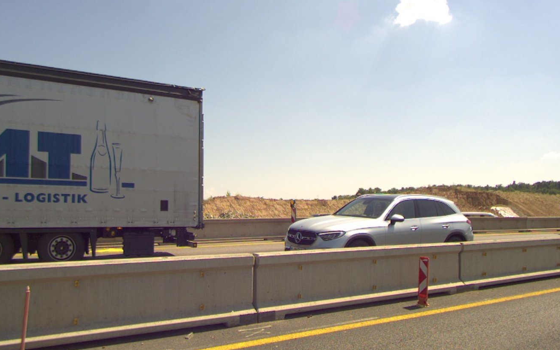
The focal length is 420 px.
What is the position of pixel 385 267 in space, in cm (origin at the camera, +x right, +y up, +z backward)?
(157, -134, -634)

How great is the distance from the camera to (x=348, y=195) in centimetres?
7934

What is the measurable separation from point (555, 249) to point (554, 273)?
48 cm

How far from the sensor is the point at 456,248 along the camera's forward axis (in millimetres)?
7263

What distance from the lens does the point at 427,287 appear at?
6679 millimetres

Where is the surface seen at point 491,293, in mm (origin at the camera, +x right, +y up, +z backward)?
(3433, -1867, -6973)

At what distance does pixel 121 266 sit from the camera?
4.20m

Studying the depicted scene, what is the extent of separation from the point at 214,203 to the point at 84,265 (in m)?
5.82

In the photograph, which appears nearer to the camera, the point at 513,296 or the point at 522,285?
the point at 513,296

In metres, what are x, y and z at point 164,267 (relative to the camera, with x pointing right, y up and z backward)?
(-1.26, -0.97, -4.46)

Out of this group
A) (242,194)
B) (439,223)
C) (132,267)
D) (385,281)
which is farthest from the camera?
(242,194)

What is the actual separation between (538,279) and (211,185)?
6993mm

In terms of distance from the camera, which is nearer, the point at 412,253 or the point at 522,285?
the point at 412,253

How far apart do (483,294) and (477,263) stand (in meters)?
0.85

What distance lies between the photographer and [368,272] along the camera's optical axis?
20.2ft

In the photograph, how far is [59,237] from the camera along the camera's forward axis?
28.1ft

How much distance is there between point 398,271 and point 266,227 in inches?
372

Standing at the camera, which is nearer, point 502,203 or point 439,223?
point 439,223

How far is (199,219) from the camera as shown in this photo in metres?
9.59

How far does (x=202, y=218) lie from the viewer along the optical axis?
9680mm

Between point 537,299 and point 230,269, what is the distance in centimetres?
492

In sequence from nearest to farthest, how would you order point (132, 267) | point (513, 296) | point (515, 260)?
point (132, 267)
point (513, 296)
point (515, 260)

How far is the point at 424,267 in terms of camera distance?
615cm
